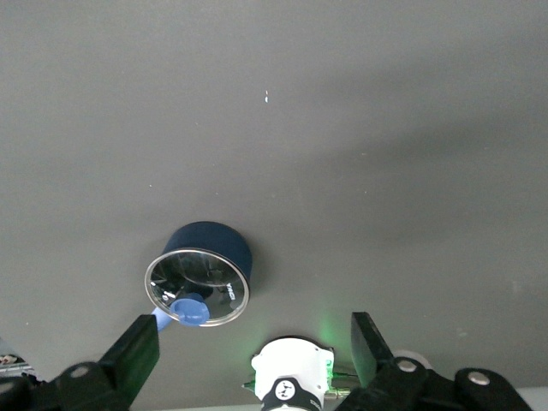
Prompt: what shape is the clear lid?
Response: It's round.

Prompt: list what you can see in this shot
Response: A dark blue pot with a clear lid, a white and black object with a green glow, and black gripper fingers.

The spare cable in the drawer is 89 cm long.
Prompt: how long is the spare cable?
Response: 89 cm

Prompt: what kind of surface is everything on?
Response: a plain grey surface

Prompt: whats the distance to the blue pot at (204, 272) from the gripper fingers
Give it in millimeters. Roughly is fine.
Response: 368 mm.

